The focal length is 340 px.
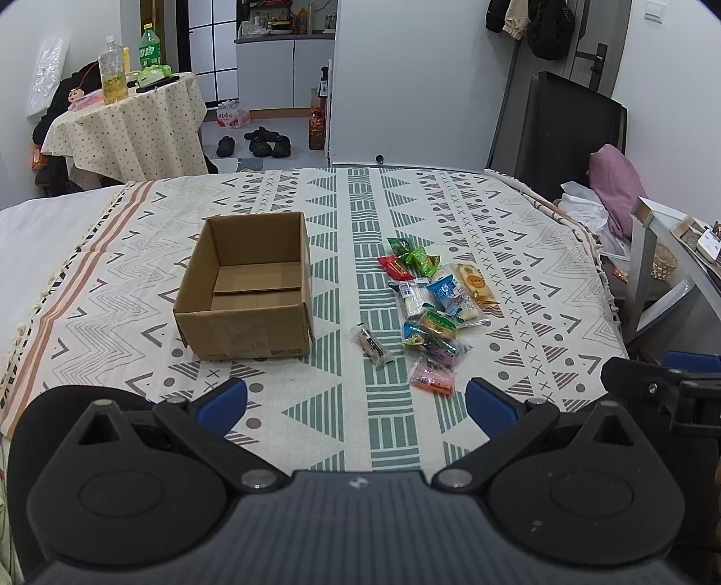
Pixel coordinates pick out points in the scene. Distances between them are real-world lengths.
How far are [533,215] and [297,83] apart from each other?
2473 millimetres

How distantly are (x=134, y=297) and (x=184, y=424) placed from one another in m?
0.508

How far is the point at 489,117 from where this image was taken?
1551mm

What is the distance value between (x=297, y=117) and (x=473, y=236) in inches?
96.09

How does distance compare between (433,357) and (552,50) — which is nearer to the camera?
(433,357)

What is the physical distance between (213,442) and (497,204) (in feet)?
2.623

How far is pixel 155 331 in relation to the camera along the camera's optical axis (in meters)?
0.425

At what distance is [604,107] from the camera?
68.1 centimetres

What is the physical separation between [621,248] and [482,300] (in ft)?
1.901

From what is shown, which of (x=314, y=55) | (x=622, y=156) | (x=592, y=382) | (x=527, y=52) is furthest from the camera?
(x=314, y=55)

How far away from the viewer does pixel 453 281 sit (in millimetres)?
462

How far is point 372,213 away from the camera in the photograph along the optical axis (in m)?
0.677

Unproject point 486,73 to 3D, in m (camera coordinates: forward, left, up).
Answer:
(1.361, -0.672, 1.181)

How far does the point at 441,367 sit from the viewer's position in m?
0.411

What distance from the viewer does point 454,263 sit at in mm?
578

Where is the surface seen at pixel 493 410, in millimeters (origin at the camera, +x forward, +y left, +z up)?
(109, -49, -40)

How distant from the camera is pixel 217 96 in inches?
106.18

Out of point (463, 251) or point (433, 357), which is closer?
point (433, 357)

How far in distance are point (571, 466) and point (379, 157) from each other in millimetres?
1853

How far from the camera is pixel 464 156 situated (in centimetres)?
174.3

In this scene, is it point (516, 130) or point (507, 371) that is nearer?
point (507, 371)

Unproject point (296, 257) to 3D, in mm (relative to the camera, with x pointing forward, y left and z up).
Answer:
(529, 97, 68)

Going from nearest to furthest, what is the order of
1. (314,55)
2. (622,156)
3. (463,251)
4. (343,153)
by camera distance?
1. (463,251)
2. (622,156)
3. (343,153)
4. (314,55)
